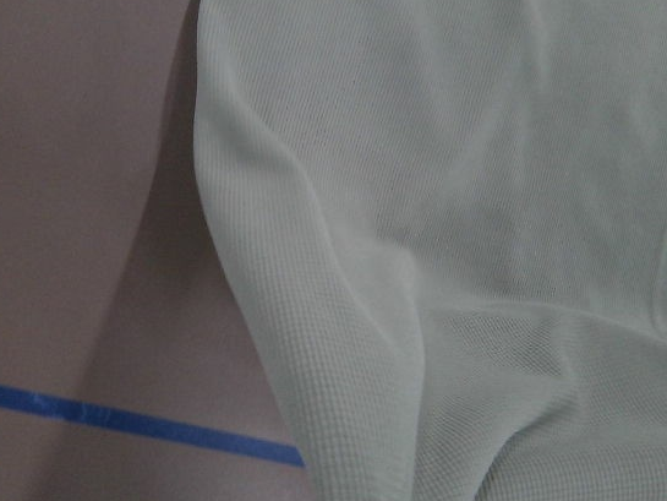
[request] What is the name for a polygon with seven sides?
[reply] A seven-sided polygon is called a heptagon.
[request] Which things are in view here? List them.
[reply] Cloth, blue tape, pinkish-brown surface
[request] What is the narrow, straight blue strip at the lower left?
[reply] It looks like a piece of blue tape stuck to the surface.
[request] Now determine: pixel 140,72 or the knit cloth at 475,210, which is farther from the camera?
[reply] the knit cloth at 475,210
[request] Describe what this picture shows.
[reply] A pale grey-green textured cloth lies in loose folds over a dull pinkish-brown surface that has a strip of blue tape across it.
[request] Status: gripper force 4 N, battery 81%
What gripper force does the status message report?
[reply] 4 N
